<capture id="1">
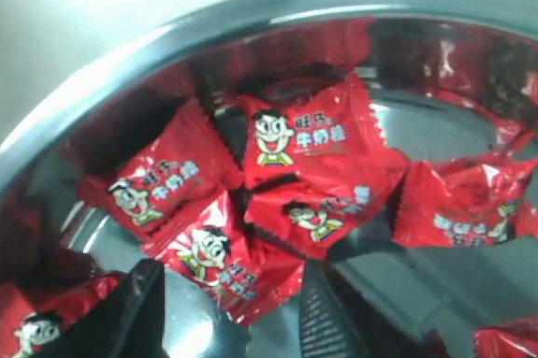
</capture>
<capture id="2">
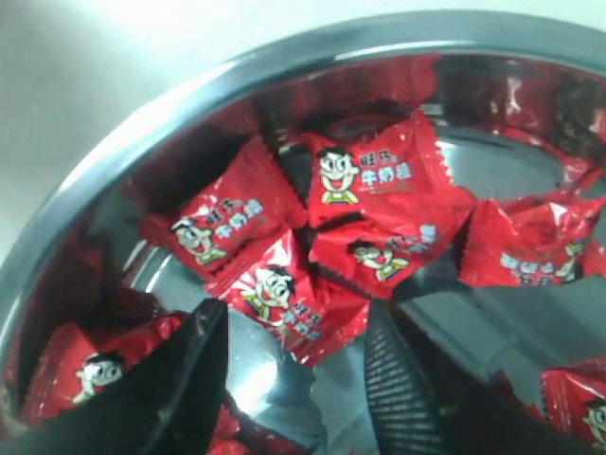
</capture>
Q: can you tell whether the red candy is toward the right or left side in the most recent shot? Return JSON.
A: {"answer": "right"}
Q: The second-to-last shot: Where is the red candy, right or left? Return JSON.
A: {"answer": "right"}
